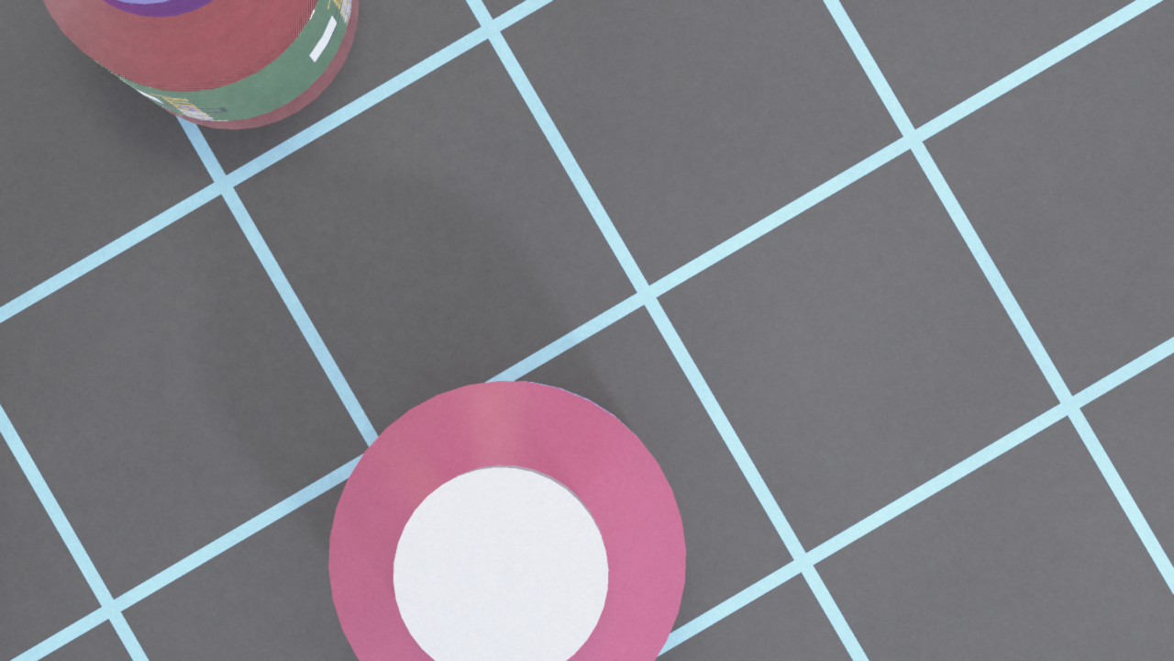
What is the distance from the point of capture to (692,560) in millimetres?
469

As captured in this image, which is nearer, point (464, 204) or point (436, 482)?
point (436, 482)

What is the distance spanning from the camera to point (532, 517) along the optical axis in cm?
35.8

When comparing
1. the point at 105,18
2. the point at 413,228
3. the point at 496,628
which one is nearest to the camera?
the point at 496,628

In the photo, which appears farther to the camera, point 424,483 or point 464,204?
point 464,204

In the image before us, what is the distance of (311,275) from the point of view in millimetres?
470

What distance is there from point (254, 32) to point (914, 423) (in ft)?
0.482

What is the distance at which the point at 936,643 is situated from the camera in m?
0.469

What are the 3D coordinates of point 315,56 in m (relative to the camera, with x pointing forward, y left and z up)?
(0.438, 0.046, 0.047)

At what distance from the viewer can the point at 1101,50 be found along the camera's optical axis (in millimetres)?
472

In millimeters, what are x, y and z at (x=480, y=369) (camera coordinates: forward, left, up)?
(470, 20, -7)

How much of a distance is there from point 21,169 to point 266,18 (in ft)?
0.303

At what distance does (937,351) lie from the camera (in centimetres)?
47.0

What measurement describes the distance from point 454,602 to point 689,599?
11.8 centimetres

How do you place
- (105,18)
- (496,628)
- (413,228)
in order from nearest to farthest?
(496,628), (105,18), (413,228)

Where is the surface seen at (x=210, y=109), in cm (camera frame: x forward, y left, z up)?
(43.7, 6.4, 3.8)

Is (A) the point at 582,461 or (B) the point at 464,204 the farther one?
(B) the point at 464,204

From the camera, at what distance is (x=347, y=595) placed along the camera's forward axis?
1.271 feet

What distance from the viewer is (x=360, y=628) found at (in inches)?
15.22

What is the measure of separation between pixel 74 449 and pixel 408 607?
13.2 cm

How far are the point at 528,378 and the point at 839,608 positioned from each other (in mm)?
71

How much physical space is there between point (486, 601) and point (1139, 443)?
0.162 metres

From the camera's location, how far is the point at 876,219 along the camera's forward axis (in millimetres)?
471
